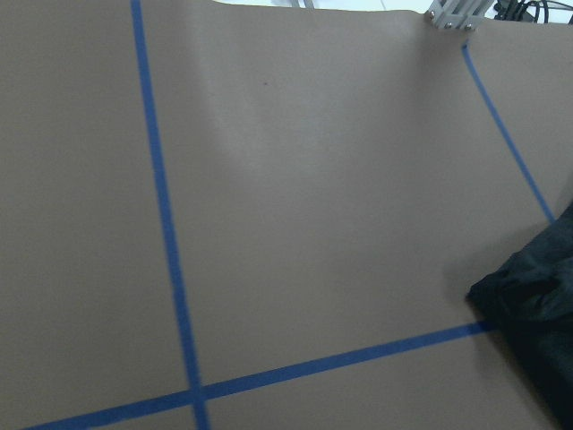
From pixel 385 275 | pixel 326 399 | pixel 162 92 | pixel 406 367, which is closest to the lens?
pixel 326 399

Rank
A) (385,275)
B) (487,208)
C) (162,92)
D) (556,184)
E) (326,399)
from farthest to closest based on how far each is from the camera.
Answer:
(556,184) → (487,208) → (162,92) → (385,275) → (326,399)

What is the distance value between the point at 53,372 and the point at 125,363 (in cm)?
4.7

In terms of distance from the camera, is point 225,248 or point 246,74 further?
point 246,74

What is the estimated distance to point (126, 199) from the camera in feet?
1.147

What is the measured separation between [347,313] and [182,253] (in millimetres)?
147

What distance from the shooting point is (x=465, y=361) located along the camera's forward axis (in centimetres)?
35.7

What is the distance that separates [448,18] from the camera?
1.726 ft

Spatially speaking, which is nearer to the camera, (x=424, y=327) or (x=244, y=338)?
(x=244, y=338)

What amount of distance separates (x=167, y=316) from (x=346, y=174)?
0.213 meters

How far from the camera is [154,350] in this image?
1.004 feet

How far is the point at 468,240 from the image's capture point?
41.0 cm

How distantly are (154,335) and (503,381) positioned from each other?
0.965 feet

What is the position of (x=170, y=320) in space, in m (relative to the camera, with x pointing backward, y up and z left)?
(-0.317, -0.078, 0.089)

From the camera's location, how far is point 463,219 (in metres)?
0.419

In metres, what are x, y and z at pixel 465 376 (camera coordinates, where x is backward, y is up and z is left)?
(-0.351, -0.134, -0.150)

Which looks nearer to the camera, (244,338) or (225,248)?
(244,338)

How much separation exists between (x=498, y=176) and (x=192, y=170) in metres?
0.327

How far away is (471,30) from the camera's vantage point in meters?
0.559

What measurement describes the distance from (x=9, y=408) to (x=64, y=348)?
47 mm

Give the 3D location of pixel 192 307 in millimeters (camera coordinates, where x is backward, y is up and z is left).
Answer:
(-325, -70, 74)

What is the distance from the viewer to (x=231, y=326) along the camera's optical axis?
0.325m

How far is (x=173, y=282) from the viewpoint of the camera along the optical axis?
1.081ft
